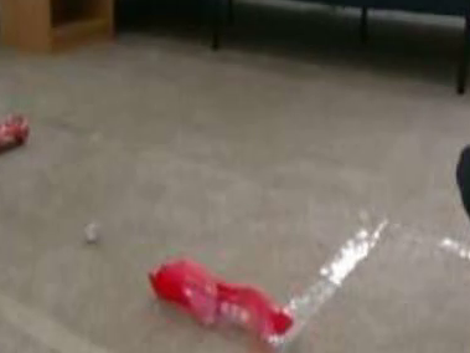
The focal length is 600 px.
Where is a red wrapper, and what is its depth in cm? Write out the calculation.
Pixel: (218, 301)
Edge pixels: (151, 272), (290, 331)
Span in the image = sqrt((290 - 151)^2 + (331 - 272)^2) = 151 px
Actual span ≈ 22.1 cm
Distance = focal length * actual span / span in the image = 600 * 22.1 / 151 = 87.8 cm
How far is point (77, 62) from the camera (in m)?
2.320
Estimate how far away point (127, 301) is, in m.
0.934
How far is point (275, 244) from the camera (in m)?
1.099
